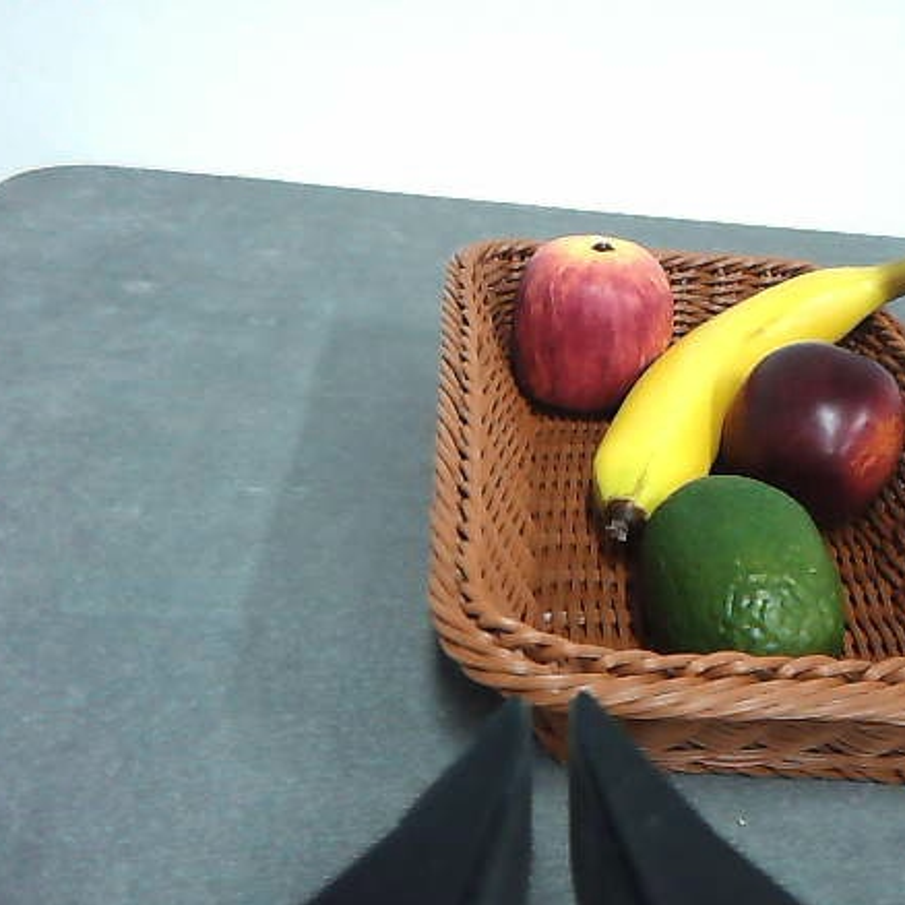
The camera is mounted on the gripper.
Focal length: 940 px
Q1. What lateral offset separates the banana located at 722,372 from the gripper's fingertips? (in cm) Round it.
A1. right by 7 cm

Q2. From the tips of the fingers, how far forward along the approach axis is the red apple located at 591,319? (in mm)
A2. 275 mm

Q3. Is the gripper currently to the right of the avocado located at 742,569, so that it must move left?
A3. no

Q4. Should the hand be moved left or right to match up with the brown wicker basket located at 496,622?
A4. left

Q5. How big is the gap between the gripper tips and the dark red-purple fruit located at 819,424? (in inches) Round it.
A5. 9 in

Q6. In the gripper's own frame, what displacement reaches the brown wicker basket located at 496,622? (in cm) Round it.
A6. left by 1 cm, down by 3 cm, forward by 9 cm

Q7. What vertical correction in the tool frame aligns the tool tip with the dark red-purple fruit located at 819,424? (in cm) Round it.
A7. down by 2 cm

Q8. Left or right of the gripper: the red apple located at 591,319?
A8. right

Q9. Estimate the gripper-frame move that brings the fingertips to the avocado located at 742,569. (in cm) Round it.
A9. right by 5 cm, down by 4 cm, forward by 12 cm

